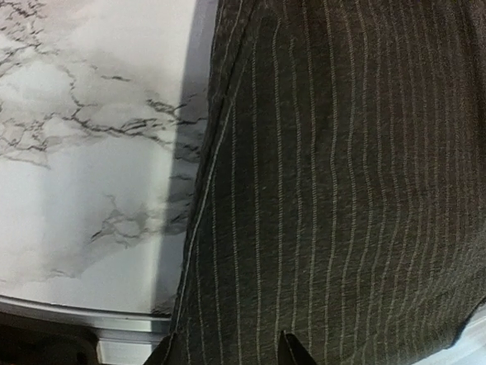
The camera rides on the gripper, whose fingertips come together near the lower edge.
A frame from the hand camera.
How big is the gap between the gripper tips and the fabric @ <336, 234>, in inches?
3.3
